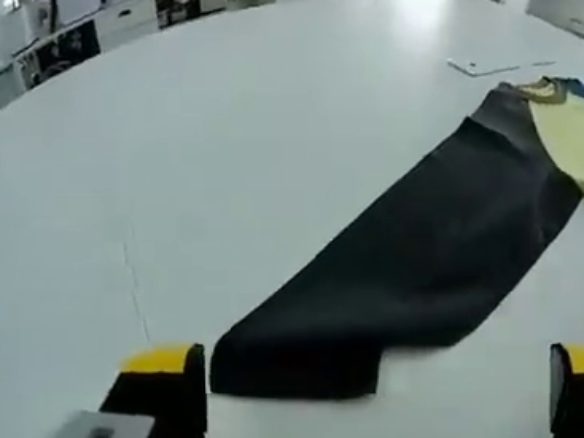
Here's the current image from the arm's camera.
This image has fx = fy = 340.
(1) Which one is deeper in the image, point column 132, row 238 or point column 535, row 94?
Solution: point column 535, row 94
(2) Measure point column 404, row 268 to point column 424, row 104, straight line. Round it.
Solution: ~22 cm
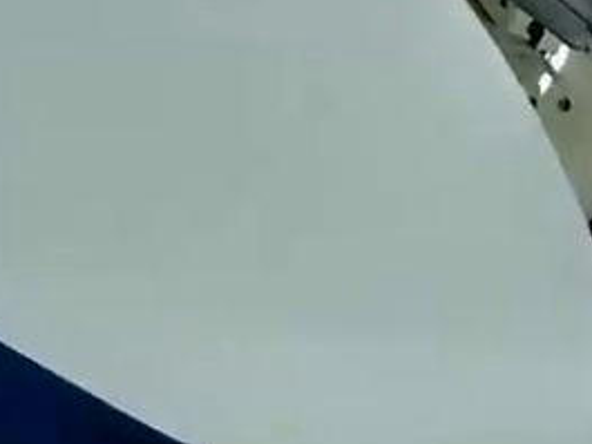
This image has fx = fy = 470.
(3) Which one is deeper in the image, point column 5, row 442 or point column 383, row 380?
Solution: point column 383, row 380
(4) Measure point column 5, row 442 to point column 103, row 239, straight line. Round it.
Solution: ~7 cm
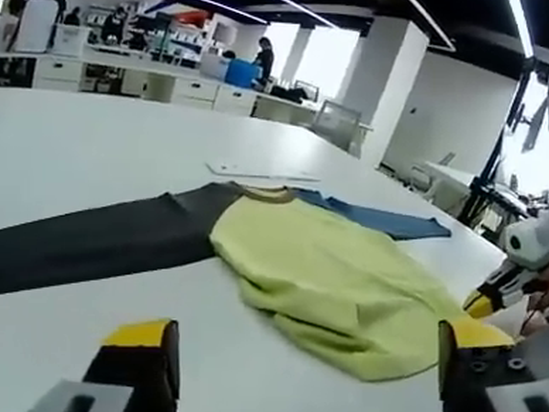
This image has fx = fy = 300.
(5) Which one is deeper in the image, point column 160, row 227 or point column 372, row 46?
Solution: point column 372, row 46
(6) Measure point column 372, row 46 to point column 82, row 38, straight line. Round it.
Solution: ~407 cm
